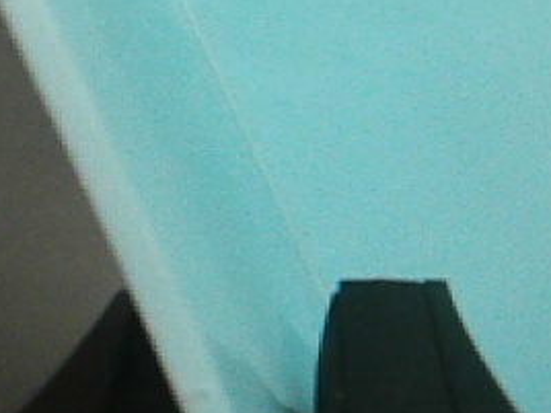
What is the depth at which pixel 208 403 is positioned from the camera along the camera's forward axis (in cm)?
8.3

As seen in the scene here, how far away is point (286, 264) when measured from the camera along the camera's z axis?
0.548 feet

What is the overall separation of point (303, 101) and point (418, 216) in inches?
1.15

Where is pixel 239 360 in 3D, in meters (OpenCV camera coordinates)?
(-0.003, 0.014, 0.096)

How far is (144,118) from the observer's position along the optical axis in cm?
13.0

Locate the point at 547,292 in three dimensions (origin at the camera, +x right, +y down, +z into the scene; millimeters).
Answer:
(49, 15, 187)

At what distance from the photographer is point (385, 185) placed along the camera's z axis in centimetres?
18.3

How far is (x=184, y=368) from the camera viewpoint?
8.4 centimetres

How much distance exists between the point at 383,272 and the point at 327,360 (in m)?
0.092

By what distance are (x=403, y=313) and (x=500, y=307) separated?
91 mm

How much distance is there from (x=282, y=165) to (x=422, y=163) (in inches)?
1.02

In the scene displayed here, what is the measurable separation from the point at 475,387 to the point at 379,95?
0.325 ft

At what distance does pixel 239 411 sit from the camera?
8.5 cm

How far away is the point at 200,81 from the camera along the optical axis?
0.547 feet

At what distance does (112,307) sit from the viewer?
0.101 metres

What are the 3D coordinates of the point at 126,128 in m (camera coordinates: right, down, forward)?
(-0.017, -0.009, 0.117)

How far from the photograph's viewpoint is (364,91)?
0.597 feet

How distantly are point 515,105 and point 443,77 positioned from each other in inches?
0.57
